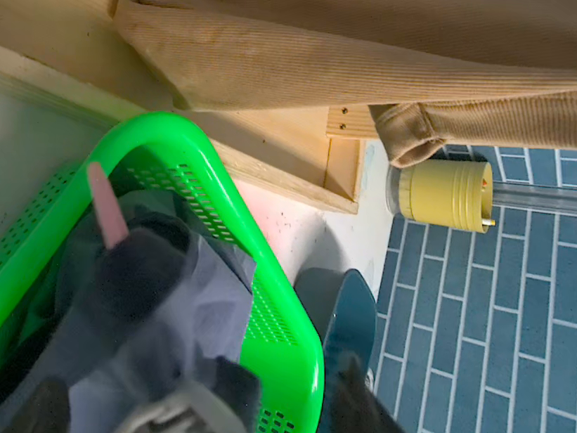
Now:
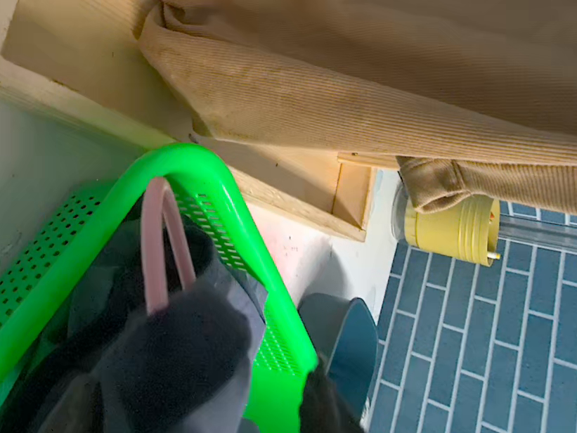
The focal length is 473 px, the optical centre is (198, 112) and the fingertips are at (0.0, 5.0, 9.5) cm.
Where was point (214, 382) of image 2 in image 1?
[171, 284]
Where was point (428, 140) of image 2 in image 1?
[392, 86]
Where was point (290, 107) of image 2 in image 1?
[261, 68]
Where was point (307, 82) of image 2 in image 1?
[275, 41]
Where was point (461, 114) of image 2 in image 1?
[422, 58]
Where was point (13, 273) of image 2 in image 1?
out of view
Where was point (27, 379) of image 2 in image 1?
[13, 347]
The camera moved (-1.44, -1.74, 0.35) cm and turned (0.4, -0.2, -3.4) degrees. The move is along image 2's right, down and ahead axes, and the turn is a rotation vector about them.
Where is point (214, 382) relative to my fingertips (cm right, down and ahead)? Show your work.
Match in image 1: (171, 284)
Lens distortion: small
Corrected for the turn = (171, 284) rotated by (-0.4, 0.2, 3.4) degrees = (162, 286)
Disparity in y = 286 - 382 = -96 px
Pixels from centre = 286 - 112 = 174 px
Depth = (focal length · move down - pixels from centre · move ahead) / disparity = (473 · (-1.74) - 174 · 0.35) / (-96) = (-823.02 - 60.9) / (-96) = -883.92 / (-96) = 9.2 cm
Right of the camera ≈ 0.3 cm
Down from the camera ≈ 4.9 cm
Offset = (right, down, depth) - fingertips = (0.3, 4.9, 9.2) - (0.0, 5.0, 9.5) = (0.3, -0.1, -0.3) cm
Between the fingers? yes
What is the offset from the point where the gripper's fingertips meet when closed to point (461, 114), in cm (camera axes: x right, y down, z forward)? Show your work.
Match in image 1: (422, 58)
Lens distortion: small
Corrected for the turn = (422, 58) rotated by (-0.4, 0.2, 3.4) degrees = (427, 75)
Disparity in y = 75 - 114 = -39 px
Pixels from centre = 75 - 112 = -37 px
Depth = (focal length · move down - pixels from centre · move ahead) / disparity = (473 · (-1.74) - (-37) · 0.35) / (-39) = (-823.02 - (-12.95)) / (-39) = -810.07 / (-39) = 20.8 cm
Right of the camera = (x - centre x) · depth / focal length = (461 - 198) · 20.8 / 473 = 11.6 cm
Down from the camera = (y - centre y) · depth / focal length = (114 - 112) · 20.8 / 473 = 0.1 cm
Offset = (right, down, depth) - fingertips = (11.6, 0.1, 20.8) - (0.0, 5.0, 9.5) = (11.6, -4.9, 11.3) cm
Between the fingers? no
